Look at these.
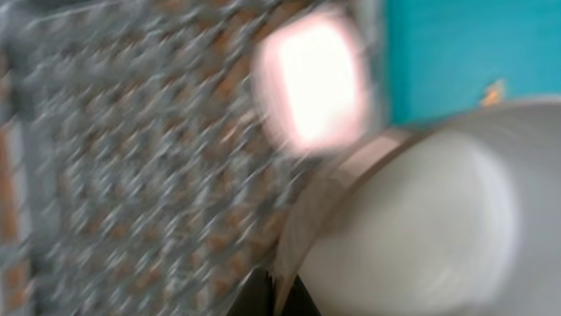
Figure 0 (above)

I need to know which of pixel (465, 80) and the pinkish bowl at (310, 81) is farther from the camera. pixel (465, 80)
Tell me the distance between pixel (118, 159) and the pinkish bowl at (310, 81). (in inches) 12.1
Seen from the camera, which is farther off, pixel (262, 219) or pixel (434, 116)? pixel (262, 219)
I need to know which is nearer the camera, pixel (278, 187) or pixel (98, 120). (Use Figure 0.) pixel (278, 187)
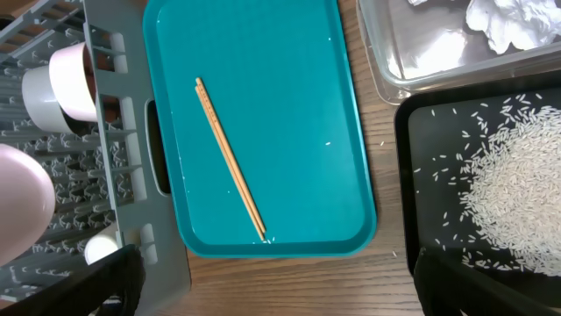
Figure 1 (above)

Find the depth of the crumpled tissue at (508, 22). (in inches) 9.6
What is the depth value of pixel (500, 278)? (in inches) 10.4
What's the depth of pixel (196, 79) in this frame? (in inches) 16.3
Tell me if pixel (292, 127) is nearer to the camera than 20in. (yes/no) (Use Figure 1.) yes
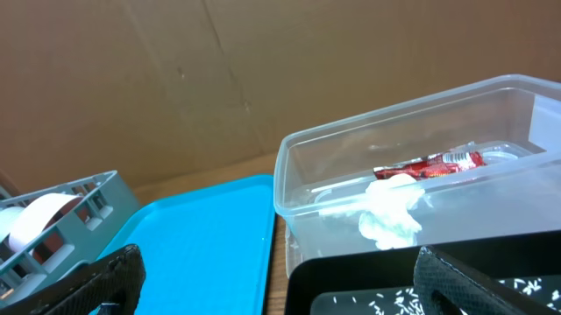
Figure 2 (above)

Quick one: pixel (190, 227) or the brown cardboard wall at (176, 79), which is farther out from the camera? brown cardboard wall at (176, 79)
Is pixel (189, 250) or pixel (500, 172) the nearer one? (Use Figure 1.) pixel (500, 172)
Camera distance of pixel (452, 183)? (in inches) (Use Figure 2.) 8.8
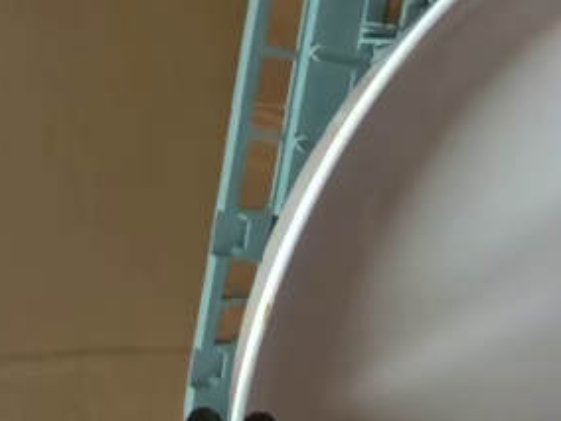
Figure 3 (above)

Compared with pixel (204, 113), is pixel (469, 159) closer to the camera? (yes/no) yes
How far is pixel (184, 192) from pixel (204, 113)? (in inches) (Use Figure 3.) 2.8
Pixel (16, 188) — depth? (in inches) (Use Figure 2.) 32.6
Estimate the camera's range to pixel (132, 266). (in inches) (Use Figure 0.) 16.6
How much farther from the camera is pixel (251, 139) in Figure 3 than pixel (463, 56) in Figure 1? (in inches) 5.7
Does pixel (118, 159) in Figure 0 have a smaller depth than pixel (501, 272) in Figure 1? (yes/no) no
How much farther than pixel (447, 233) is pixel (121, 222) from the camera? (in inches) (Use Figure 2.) 9.7
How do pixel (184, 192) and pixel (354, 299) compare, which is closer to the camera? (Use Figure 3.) pixel (354, 299)
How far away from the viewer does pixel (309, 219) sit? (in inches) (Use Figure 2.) 10.2
